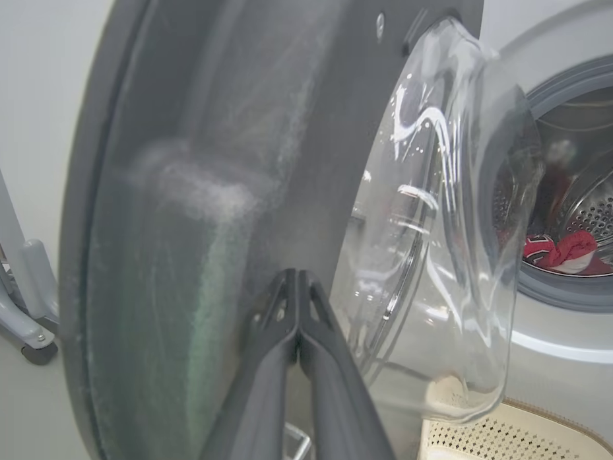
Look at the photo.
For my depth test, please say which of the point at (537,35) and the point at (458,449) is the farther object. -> The point at (458,449)
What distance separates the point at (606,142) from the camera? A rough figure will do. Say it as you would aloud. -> Three hundred eighty-nine millimetres
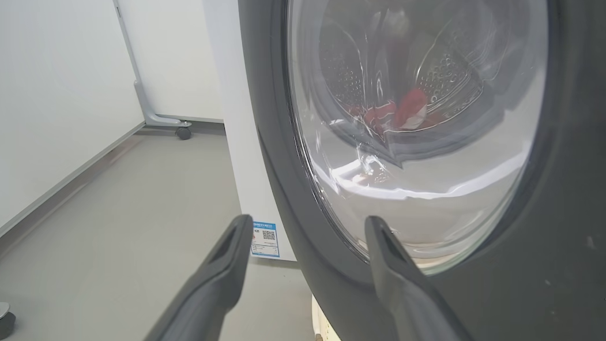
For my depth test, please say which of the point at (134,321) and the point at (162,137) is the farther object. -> The point at (162,137)
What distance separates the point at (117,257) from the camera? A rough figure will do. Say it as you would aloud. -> Six hundred sixty-two millimetres
